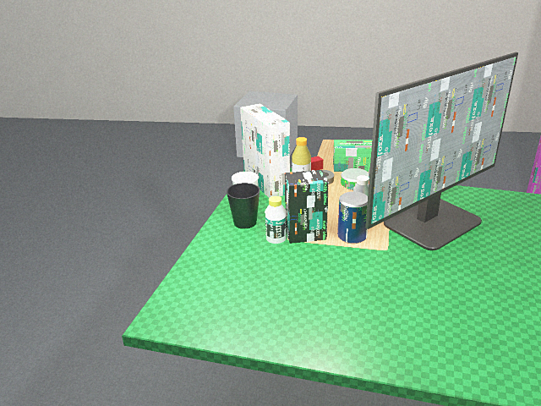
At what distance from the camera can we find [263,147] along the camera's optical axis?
1.40 meters

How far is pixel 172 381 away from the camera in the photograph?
1809 millimetres

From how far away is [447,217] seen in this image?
1.32 meters

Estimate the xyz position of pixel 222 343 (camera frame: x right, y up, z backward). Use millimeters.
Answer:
(-90, -266, -978)

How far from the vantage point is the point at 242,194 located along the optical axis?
1.35 metres

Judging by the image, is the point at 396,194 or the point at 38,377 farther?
the point at 38,377

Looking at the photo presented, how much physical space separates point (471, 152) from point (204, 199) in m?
1.86

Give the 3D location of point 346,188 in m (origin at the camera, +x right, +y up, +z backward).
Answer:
(0.220, 0.043, -1.487)

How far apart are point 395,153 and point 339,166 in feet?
1.61

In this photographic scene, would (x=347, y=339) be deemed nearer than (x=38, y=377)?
Yes

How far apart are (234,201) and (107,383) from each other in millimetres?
953

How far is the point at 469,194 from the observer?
1.45m

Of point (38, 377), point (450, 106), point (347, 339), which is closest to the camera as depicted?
point (347, 339)

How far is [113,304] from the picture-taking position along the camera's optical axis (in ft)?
7.14

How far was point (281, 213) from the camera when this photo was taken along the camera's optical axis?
48.28 inches

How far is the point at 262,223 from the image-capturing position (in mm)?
1342

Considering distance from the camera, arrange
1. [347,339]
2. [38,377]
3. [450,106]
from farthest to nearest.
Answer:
[38,377] → [450,106] → [347,339]

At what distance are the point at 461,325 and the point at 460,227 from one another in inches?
13.73

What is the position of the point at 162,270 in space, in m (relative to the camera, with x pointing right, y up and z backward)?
(-0.487, -0.305, -2.365)

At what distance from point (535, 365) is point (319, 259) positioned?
19.58 inches

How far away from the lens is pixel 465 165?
129.7 centimetres

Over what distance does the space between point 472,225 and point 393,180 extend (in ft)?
1.01
